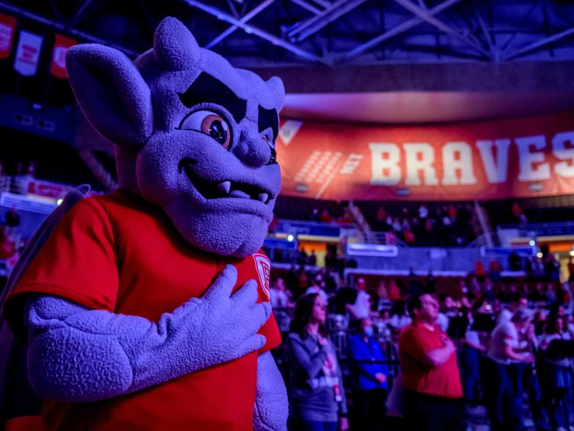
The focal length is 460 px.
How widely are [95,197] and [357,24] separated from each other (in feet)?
49.0

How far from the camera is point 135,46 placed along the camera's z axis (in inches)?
584

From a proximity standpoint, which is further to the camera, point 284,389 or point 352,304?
point 352,304

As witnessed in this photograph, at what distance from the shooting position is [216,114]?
1172 millimetres

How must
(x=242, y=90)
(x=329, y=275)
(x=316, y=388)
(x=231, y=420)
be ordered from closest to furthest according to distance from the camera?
1. (x=231, y=420)
2. (x=242, y=90)
3. (x=316, y=388)
4. (x=329, y=275)

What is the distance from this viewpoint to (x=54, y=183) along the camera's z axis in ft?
42.4

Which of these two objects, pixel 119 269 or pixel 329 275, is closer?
pixel 119 269

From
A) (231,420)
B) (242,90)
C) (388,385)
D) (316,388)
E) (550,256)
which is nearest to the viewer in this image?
(231,420)

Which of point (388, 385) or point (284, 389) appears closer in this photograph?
point (284, 389)

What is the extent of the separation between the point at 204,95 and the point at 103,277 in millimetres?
514

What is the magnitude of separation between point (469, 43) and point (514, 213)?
649 cm

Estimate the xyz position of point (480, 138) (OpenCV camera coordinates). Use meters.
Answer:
(6.51, -2.59, 15.40)

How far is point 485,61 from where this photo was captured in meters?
14.8

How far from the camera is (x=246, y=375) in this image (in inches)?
43.1

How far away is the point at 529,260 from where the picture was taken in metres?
14.3

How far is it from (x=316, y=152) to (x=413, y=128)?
358 cm

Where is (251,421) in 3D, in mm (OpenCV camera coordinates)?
(-84, 495, 1103)

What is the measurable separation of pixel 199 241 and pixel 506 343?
16.3 feet

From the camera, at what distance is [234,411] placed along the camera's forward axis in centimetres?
103

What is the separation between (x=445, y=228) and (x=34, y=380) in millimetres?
16904

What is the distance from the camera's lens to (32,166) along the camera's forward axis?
522 inches

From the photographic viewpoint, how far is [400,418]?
503 cm

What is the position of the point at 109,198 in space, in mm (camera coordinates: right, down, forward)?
(-431, -40, 1113)
